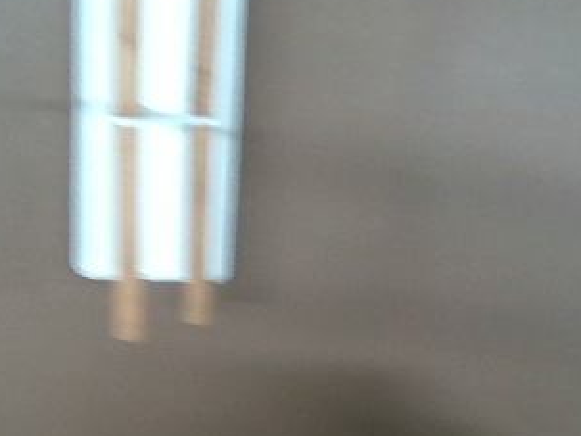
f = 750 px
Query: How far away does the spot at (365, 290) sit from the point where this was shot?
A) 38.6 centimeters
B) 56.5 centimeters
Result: B
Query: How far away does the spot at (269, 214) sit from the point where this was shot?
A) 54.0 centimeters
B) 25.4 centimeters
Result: A
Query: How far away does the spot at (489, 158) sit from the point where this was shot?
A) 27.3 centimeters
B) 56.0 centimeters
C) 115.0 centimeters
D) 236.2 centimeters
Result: B
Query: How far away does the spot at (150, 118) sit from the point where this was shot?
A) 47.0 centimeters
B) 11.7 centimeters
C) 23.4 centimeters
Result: A
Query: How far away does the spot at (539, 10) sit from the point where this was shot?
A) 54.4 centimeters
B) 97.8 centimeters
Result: A
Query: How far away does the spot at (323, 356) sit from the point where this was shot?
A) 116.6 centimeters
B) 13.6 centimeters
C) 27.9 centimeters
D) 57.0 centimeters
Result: D
